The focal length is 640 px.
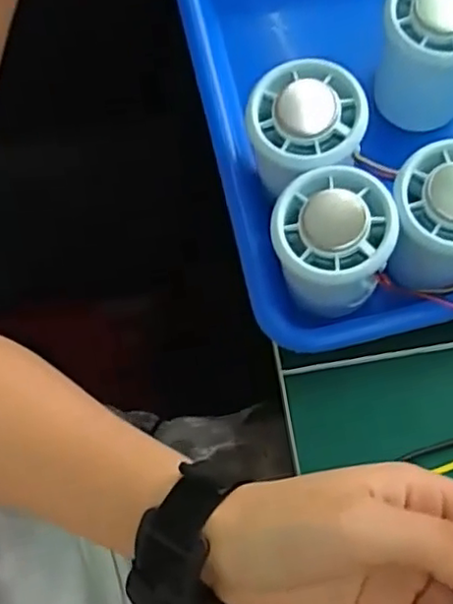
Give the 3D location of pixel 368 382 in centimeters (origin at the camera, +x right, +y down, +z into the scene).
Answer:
(7.6, 4.5, 33.8)

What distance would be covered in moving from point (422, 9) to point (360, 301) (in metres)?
0.14

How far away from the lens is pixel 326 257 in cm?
29.9

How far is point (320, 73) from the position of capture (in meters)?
0.33

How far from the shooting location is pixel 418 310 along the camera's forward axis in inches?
12.43

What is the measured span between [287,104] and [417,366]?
0.475 feet

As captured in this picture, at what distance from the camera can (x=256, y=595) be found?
0.773 feet

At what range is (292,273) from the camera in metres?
0.30

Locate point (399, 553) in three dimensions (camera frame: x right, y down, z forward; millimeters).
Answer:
(59, 85, 200)

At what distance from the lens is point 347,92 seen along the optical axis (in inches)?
13.00

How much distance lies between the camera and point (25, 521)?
15.09 inches

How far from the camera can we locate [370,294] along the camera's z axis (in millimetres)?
332

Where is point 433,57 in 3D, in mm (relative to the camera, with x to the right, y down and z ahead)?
(101, -113, 337)

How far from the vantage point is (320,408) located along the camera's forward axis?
1.115 feet
